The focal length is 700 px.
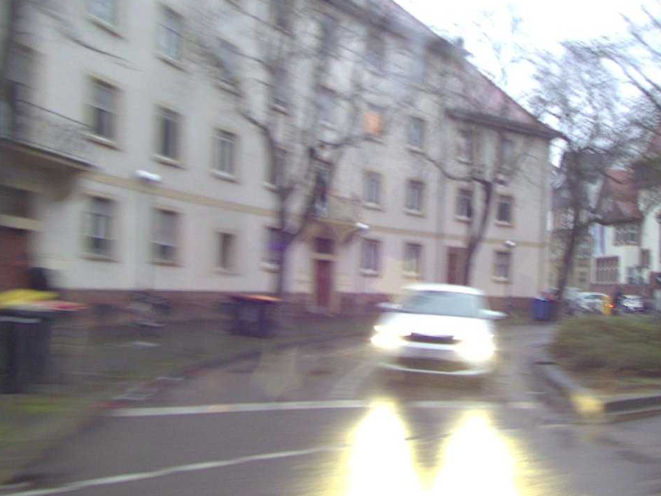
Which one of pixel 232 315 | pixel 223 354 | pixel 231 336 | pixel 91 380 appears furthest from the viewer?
pixel 231 336

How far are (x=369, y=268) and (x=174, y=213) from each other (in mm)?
11878

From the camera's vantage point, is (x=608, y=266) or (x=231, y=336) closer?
(x=231, y=336)

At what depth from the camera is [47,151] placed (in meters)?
16.1

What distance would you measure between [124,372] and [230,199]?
48.8ft

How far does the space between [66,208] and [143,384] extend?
30.7 ft

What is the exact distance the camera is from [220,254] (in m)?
25.1

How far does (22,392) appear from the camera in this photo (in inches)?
345

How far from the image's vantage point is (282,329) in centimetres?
2088

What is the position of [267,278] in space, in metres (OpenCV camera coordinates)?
(-2.39, 1.14, 27.04)

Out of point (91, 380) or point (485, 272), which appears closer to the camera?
point (91, 380)

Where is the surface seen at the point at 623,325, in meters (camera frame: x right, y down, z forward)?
(7.48, 1.88, 17.30)

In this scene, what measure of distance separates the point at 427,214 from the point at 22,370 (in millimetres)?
27788

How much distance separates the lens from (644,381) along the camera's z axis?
10.3 metres

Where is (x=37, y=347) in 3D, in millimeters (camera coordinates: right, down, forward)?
(-3680, 1224, 9045)

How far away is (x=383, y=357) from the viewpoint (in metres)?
11.2

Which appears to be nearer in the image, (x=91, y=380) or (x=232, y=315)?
(x=91, y=380)

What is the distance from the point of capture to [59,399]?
8.45 m

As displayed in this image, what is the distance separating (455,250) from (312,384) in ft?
90.0

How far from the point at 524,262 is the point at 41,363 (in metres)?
33.8

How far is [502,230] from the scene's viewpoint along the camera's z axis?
38.2 m

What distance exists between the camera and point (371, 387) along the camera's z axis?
10.3 m

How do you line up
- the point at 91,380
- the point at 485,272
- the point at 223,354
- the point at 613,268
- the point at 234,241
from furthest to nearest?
the point at 613,268 > the point at 485,272 > the point at 234,241 > the point at 223,354 > the point at 91,380
